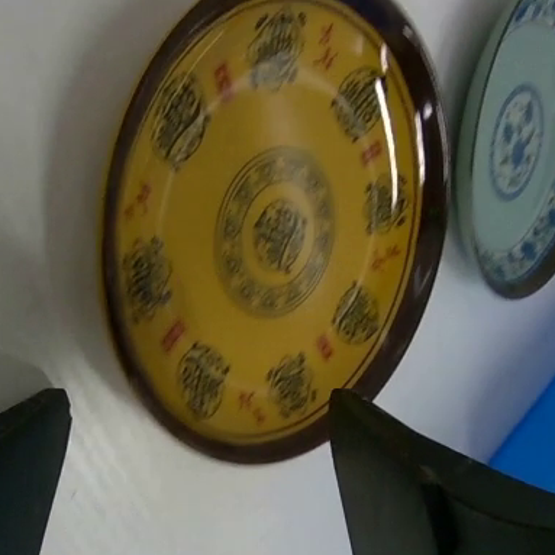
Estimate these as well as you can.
lateral gap to the small yellow plate at 276,203 - right: 2.2 centimetres
left or right the pale blue plate at 536,123 - right
the pale blue plate at 536,123 distance along gripper axis - 17.9 centimetres
axial distance tip to the small yellow plate at 276,203 - 6.6 centimetres
